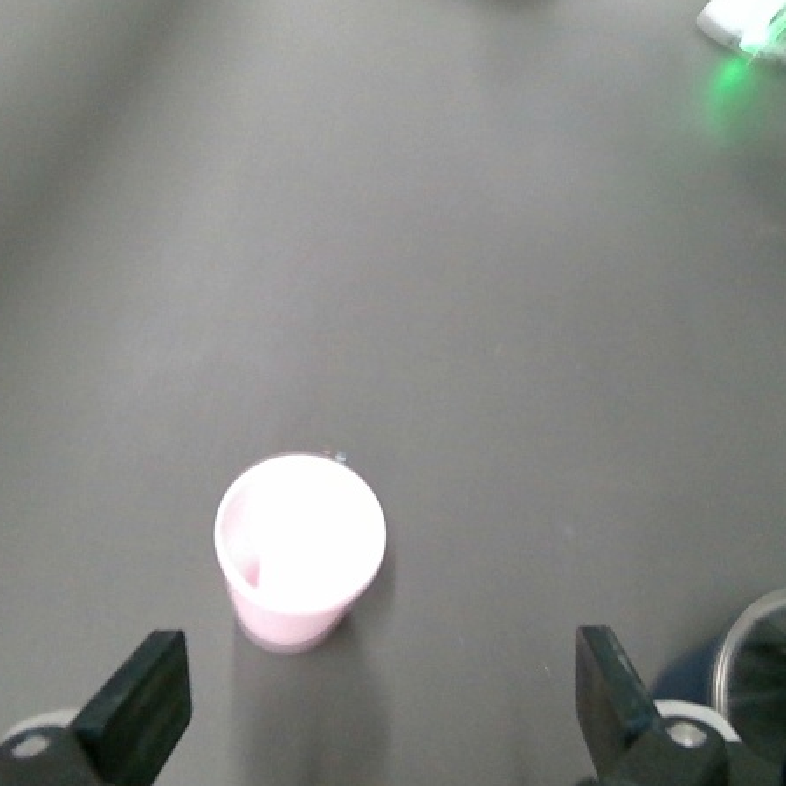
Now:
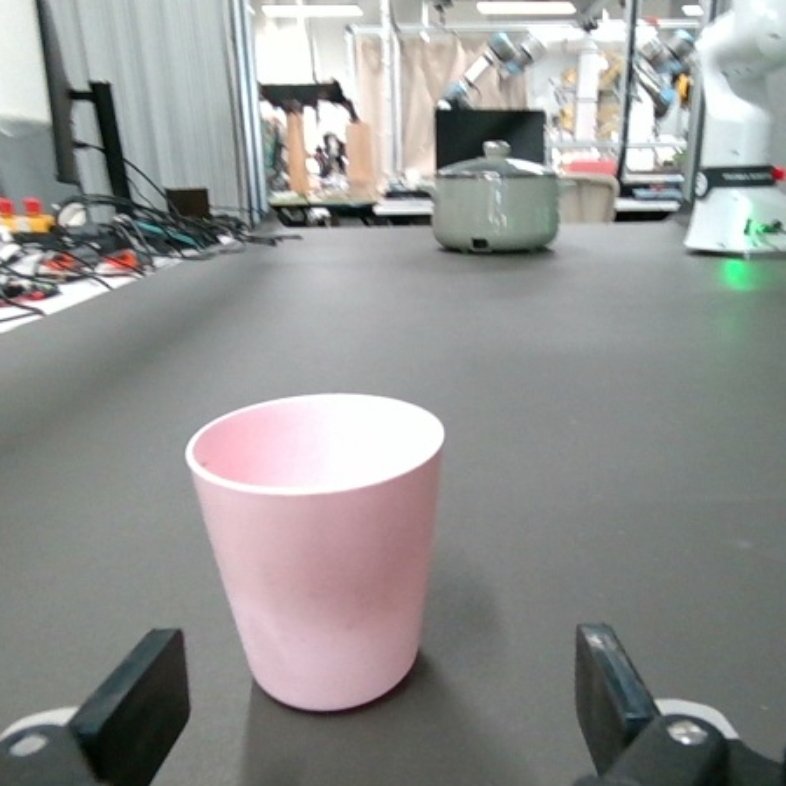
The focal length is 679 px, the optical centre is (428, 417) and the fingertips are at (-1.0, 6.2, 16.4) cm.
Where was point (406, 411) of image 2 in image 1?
[358, 489]
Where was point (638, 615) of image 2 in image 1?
[485, 594]
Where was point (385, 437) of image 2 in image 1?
[342, 527]
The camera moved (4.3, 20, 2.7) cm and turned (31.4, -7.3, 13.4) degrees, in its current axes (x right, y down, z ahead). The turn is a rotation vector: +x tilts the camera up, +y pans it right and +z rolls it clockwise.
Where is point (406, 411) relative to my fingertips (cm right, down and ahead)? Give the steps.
Same point in image 1: (358, 489)
Lens distortion: small
Without the rotation = (358, 489) rotated by (-31.4, 7.3, -13.4) degrees = (515, 941)
Parallax in y = 941 - 411 = 530 px
Pixels from centre = 941 - 417 = 524 px
Depth = (focal length × move down - pixels from centre × move ahead) / parallax = (679 × 20 - 524 × 2.7) / 530 = (13580 - 1414.8) / 530 = 12165.2 / 530 = 23.0 cm
Right of the camera = (x - centre x) × depth / focal length = (406 - 428) × 23.0 / 679 = -0.7 cm
Down from the camera = (y - centre y) × depth / focal length = (411 - 417) × 23.0 / 679 = -0.2 cm
From the fingertips = (right, down, depth) - fingertips = (-0.7, -0.2, 23.0) - (-1.0, 6.2, 16.4) = (0.3, -6.4, 6.6) cm
Between the fingers? no
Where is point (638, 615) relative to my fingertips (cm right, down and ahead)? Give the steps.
Same point in image 1: (485, 594)
Lens distortion: small
Without the rotation = (485, 594) rotated by (-31.4, 7.3, -13.4) degrees = (728, 1087)
Parallax in y = 1087 - 615 = 472 px
Pixels from centre = 1087 - 417 = 670 px
Depth = (focal length × move down - pixels from centre × move ahead) / parallax = (679 × 20 - 670 × 2.7) / 472 = (13580 - 1809) / 472 = 11771 / 472 = 24.9 cm
Right of the camera = (x - centre x) × depth / focal length = (638 - 428) × 24.9 / 679 = 7.7 cm
Down from the camera = (y - centre y) × depth / focal length = (615 - 417) × 24.9 / 679 = 7.3 cm
From the fingertips = (right, down, depth) - fingertips = (7.7, 7.3, 24.9) - (-1.0, 6.2, 16.4) = (8.7, 1.1, 8.5) cm
Between the fingers? no
